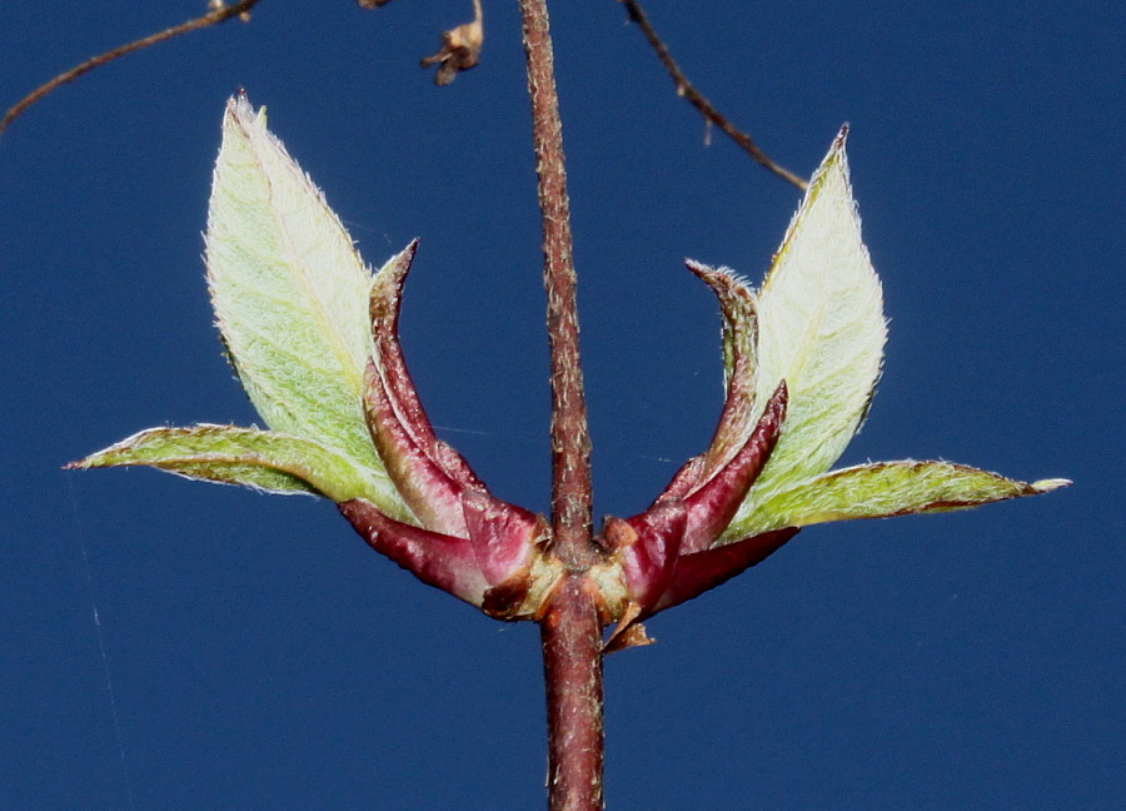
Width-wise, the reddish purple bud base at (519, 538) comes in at 0.9 in.
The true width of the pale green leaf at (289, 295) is 0.3 in.
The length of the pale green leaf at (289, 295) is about 0.9 in.
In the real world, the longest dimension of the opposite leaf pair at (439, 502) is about 2.0 in.
